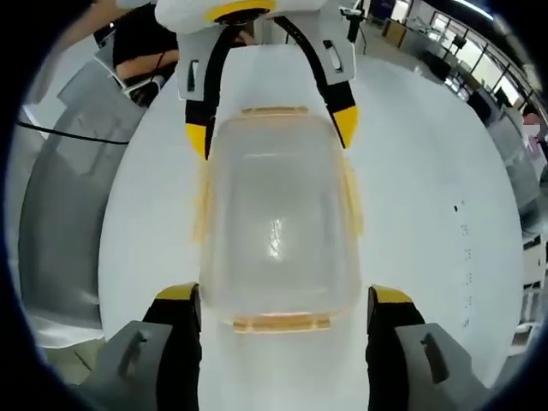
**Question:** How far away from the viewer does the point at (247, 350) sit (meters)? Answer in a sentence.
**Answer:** It's about 0.147 m away.

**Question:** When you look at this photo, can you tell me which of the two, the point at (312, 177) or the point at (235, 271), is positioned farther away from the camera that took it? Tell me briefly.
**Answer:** The point at (312, 177).

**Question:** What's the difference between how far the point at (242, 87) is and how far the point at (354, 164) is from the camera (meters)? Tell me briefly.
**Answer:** Something like 0.056 m.

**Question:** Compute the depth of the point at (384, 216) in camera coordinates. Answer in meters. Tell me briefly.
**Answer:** Somewhere near 0.197 m.

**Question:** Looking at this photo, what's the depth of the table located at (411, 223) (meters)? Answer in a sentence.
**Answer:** I'd say 0.194 m.

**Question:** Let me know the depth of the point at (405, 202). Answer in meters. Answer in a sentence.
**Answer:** I'd estimate 0.204 m.

